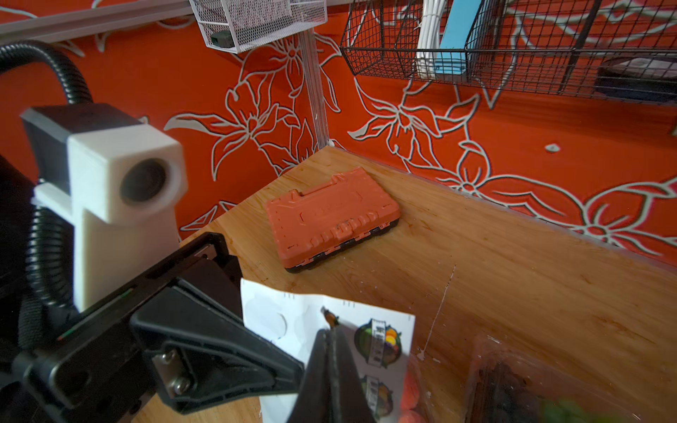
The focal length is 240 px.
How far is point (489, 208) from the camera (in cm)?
54.0
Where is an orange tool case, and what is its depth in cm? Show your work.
Position in the image: (323, 219)
Edges: (275, 240), (383, 190)
Span in pixels = √((383 - 275)² + (240 - 190)²) = 119 px
Physical span ≈ 26.3 cm
Depth = focal length × physical span / span in pixels = 240 × 26.3 / 119 = 53.0 cm
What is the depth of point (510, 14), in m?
0.391
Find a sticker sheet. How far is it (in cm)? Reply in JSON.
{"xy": [285, 318], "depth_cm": 10.0}
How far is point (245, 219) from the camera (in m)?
0.637
